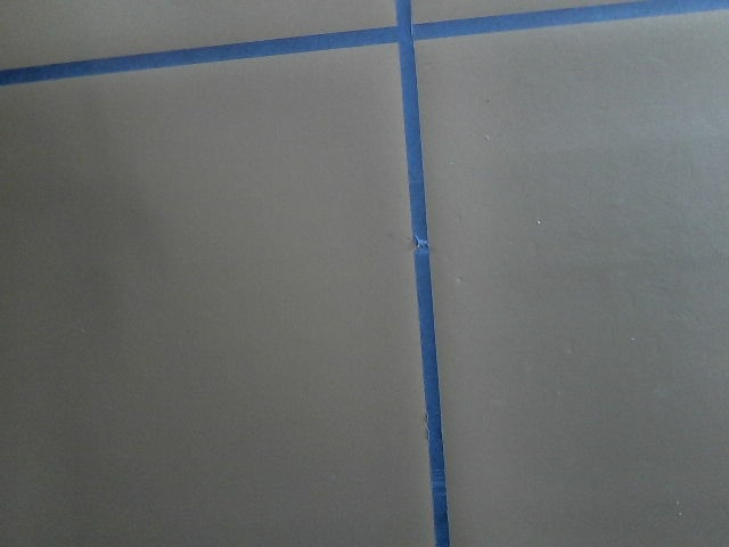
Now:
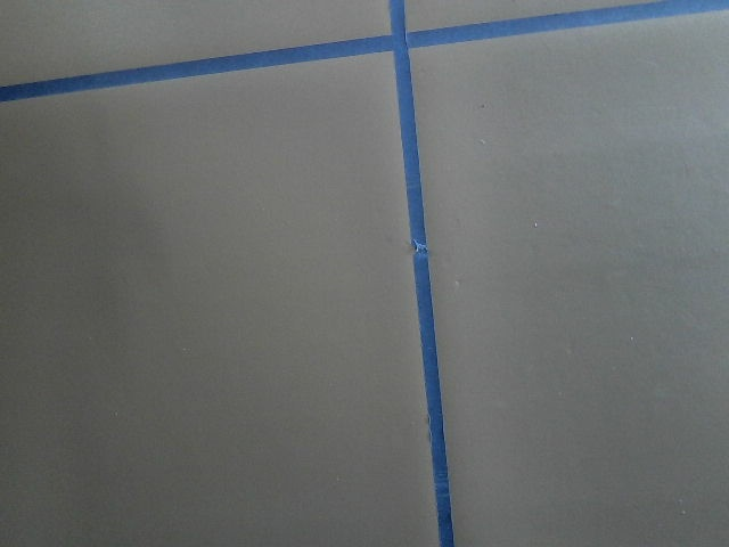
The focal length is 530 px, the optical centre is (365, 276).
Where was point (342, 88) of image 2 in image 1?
[345, 79]
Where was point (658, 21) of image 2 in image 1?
[667, 18]
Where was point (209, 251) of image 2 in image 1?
[206, 243]
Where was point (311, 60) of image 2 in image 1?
[314, 51]
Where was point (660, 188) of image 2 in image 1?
[664, 188]
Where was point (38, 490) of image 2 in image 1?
[28, 484]
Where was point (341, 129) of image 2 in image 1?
[343, 121]
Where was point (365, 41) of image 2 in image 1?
[369, 32]
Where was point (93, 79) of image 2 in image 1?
[90, 64]
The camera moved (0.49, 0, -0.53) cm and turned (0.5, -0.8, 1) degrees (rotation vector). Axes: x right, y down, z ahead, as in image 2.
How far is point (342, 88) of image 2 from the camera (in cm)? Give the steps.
Match in image 1: (345, 79)
Lens distortion: small
Corrected for the turn = (345, 79) rotated by (-0.5, 0.8, -1) degrees = (349, 85)
Parallax in x = 349 − 342 = 7 px, too small to triangulate
Depth by eye ≈ 34.4 cm
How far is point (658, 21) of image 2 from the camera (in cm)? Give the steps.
Match in image 1: (667, 18)
Lens distortion: small
Corrected for the turn = (667, 18) rotated by (-0.5, 0.8, -1) degrees = (671, 16)
Parallax in x = 671 − 658 = 13 px
Pixels from centre = 671 − 365 = 306 px
Depth = (focal length × move right − pixels from centre × move ahead) / parallax = (530 × 0.49 − 306 × (-0.53)) / 13 = (259.7 − (-162.18)) / 13 = 421.88 / 13 = 32.5 cm
